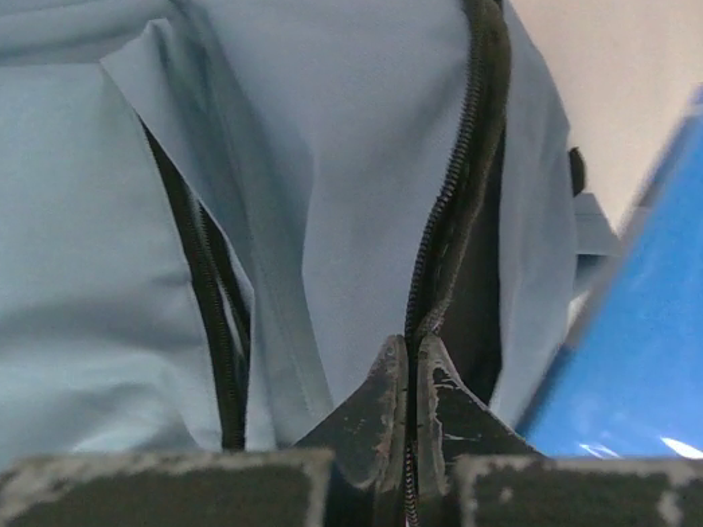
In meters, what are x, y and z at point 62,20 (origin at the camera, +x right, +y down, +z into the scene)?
(-0.152, -0.129, 0.329)

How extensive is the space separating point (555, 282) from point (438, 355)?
0.586ft

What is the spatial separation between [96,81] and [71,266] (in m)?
0.102

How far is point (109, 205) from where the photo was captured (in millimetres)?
316

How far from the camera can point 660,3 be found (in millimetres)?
403

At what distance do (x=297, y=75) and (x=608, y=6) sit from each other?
0.833 feet

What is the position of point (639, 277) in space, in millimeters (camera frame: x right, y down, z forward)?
(99, 5, 187)

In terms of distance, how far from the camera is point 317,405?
285 mm

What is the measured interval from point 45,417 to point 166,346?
63 mm

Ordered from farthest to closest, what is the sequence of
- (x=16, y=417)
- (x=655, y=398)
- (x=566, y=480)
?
(x=16, y=417), (x=655, y=398), (x=566, y=480)

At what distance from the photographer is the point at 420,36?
29.5cm

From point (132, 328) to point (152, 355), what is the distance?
0.017 m

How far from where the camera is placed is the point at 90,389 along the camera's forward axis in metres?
0.299

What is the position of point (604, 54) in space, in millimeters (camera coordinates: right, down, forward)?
(179, -148, 392)

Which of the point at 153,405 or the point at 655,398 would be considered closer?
the point at 655,398

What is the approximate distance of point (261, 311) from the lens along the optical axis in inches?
11.63

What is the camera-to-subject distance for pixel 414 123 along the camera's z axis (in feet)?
0.929

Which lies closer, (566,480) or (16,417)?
(566,480)

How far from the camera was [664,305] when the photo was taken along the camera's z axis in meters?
0.185

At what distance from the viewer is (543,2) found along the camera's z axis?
1.277ft

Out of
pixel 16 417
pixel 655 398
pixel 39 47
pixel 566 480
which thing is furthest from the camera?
pixel 39 47

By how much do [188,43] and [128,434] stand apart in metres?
0.199
